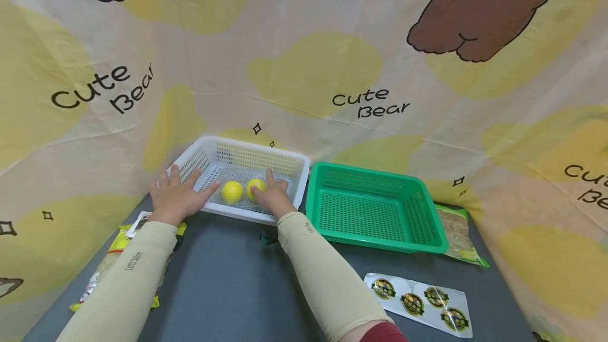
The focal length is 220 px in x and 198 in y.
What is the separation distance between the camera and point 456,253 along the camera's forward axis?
617 mm

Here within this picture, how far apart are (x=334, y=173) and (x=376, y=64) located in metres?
0.35

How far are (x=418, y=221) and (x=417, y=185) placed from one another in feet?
0.41

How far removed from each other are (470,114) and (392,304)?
1.725 ft

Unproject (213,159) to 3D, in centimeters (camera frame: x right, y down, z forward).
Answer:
(-31.0, -4.0, 74.0)

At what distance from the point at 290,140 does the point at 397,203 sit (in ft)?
1.37

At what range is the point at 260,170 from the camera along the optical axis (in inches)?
30.32

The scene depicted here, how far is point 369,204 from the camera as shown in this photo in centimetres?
72.9

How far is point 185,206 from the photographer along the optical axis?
469 millimetres

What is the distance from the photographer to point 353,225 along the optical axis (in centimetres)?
66.2

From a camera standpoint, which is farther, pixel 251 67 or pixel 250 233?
pixel 250 233

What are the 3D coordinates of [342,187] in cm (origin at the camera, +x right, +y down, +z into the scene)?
(11.7, 6.2, 73.8)

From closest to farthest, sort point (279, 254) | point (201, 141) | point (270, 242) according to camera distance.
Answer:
point (270, 242)
point (279, 254)
point (201, 141)

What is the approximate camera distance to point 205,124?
0.66m

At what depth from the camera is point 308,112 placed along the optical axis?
23.08 inches

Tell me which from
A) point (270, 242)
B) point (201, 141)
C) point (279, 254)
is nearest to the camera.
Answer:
point (270, 242)

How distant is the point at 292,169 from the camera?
729mm

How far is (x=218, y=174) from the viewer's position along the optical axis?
0.72 metres

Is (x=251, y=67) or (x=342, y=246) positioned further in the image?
(x=342, y=246)

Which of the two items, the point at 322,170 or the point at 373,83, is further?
the point at 322,170

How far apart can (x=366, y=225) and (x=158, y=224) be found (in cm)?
52.6

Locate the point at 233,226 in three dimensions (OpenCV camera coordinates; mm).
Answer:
(-209, 174, 632)

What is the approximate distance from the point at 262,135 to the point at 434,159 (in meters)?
0.52
